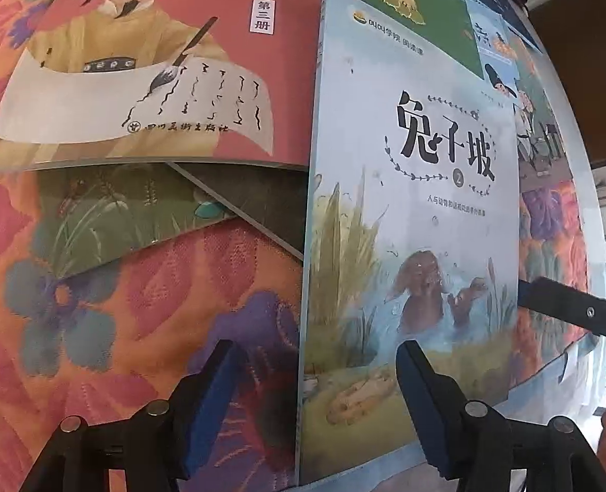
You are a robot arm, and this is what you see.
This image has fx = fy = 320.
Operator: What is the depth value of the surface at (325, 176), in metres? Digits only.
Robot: 0.113
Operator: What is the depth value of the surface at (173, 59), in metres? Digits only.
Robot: 0.096
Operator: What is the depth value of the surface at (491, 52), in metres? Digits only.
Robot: 0.210
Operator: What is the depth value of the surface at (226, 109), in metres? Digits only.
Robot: 0.100
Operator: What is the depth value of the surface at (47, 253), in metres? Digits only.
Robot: 0.091
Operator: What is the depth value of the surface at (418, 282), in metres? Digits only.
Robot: 0.138
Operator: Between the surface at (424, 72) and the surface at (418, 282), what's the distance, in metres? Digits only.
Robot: 0.111
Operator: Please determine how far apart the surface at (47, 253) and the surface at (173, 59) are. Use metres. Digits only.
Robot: 0.087
